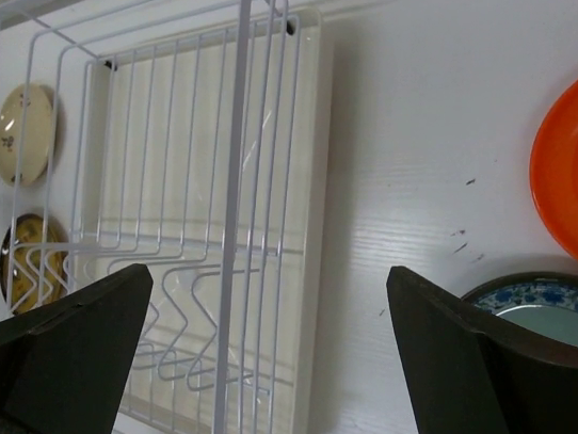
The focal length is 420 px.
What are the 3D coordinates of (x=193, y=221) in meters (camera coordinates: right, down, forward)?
(-0.095, 0.004, 0.417)

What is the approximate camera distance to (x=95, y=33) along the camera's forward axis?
54.4 centimetres

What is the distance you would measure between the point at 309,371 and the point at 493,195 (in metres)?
0.197

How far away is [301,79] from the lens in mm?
357

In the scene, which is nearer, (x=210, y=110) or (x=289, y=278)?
(x=289, y=278)

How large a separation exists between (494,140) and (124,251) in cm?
38.0

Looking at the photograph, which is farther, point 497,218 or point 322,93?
point 322,93

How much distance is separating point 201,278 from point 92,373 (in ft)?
1.011

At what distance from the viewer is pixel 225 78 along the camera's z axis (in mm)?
399

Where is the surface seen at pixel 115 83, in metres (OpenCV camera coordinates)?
(-0.199, -0.153, 0.476)

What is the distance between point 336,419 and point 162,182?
284mm

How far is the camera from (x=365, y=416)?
0.339 m

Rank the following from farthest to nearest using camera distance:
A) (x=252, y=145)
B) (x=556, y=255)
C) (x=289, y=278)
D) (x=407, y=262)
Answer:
(x=252, y=145), (x=289, y=278), (x=407, y=262), (x=556, y=255)

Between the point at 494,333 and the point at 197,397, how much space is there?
370mm

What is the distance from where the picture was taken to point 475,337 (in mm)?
83

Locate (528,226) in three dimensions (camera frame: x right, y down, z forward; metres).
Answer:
(0.165, 0.007, 0.288)

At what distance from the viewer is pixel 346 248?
1.161 feet

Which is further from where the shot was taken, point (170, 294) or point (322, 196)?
point (170, 294)

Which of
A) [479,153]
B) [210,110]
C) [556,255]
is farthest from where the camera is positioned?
[210,110]

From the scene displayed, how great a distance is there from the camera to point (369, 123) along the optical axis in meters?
0.350

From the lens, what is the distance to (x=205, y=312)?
15.77 inches

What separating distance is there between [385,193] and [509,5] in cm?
16.0

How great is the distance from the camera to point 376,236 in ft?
1.121
